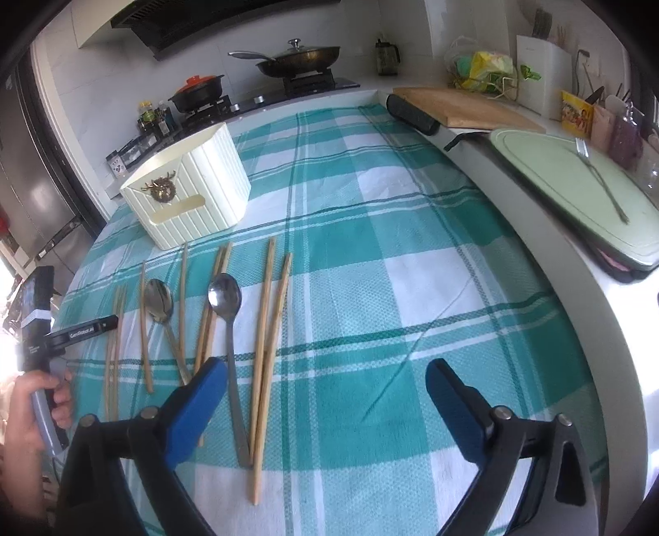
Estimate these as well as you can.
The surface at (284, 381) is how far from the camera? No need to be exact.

The camera is 7 in from the surface at (284, 381).

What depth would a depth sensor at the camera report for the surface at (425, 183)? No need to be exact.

Its depth is about 12 in.

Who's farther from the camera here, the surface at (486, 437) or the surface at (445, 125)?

The surface at (445, 125) is the more distant one.

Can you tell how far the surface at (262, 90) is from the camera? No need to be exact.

The depth is 37 in.

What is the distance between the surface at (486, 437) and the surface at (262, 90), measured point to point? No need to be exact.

My estimate is 54 in.

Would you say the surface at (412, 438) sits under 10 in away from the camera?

yep

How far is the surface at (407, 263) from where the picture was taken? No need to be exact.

Estimated at 9 in.

